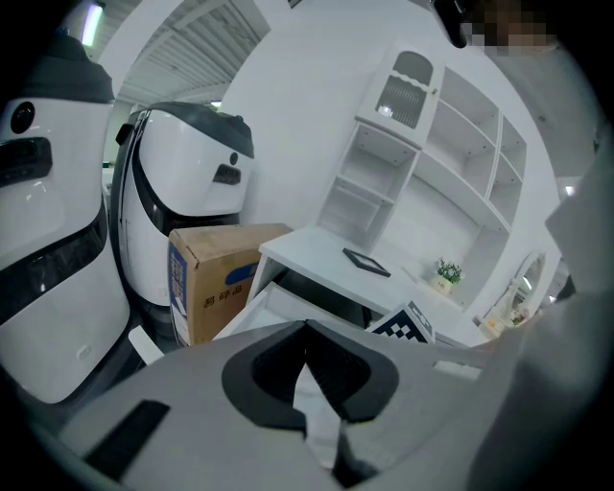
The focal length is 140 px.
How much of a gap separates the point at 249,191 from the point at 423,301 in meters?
1.101

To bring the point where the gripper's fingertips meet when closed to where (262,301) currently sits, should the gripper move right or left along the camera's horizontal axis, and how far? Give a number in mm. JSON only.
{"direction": "left", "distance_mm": 114}

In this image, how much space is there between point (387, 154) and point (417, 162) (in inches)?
6.08

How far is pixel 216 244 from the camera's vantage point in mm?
359

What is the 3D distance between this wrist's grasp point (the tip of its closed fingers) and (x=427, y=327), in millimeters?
157

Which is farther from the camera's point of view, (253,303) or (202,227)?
(202,227)

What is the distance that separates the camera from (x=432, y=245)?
0.710m

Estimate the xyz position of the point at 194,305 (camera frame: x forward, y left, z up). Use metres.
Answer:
(0.313, 0.299, -0.159)

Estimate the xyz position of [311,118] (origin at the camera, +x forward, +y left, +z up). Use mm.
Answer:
(714, -29, 780)

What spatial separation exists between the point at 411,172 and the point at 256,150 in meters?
0.915

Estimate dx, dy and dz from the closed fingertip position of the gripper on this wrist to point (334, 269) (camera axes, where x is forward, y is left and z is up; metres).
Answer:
(0.220, -0.056, -0.003)

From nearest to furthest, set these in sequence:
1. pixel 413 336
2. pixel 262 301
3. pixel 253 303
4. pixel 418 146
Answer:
1. pixel 413 336
2. pixel 253 303
3. pixel 262 301
4. pixel 418 146

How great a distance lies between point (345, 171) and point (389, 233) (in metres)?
0.436

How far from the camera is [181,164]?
351mm

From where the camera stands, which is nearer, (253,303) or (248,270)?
(253,303)

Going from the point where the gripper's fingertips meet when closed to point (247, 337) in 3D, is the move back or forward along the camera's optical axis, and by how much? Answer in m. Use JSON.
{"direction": "back", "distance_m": 0.035}

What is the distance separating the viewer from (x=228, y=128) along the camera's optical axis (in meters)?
0.423

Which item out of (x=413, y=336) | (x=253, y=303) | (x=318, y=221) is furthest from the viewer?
(x=318, y=221)

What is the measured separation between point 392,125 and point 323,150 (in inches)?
16.17

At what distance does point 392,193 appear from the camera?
58.7 cm

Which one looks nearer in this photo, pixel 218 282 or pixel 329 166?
pixel 218 282

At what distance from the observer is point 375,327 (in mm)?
151

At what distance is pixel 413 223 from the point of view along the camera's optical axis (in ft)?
2.352

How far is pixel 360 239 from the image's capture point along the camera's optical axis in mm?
801

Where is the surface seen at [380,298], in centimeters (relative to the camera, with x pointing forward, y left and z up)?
(29.2, -16.4, -11.8)

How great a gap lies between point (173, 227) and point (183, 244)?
0.233 m

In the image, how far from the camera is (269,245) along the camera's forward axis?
0.955ft
